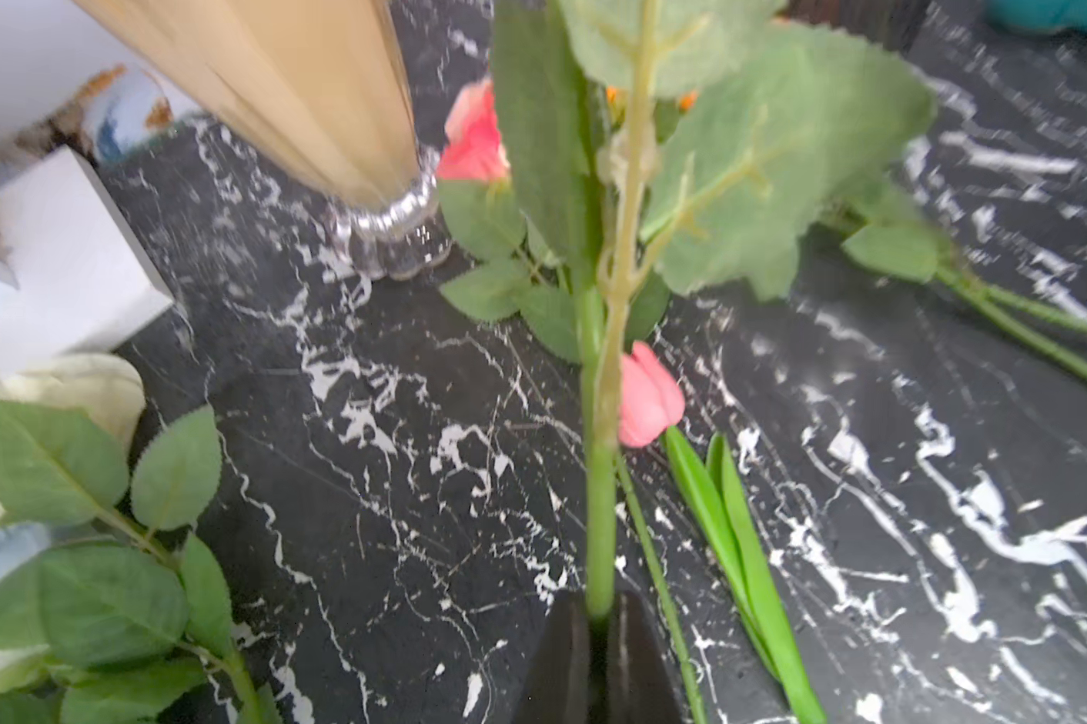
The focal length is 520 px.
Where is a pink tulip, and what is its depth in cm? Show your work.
Location: (650, 412)
Opposite edges: (650, 442), (654, 355)
Size in the image = sqrt((654 - 650)^2 + (442 - 355)^2) = 87 px
Actual size: about 3.9 cm
Distance from the camera = focal length * actual size / size in the image = 520 * 3.9 / 87 = 23.3 cm
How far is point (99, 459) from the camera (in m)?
0.238
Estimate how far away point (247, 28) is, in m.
0.172
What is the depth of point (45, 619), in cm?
21.2
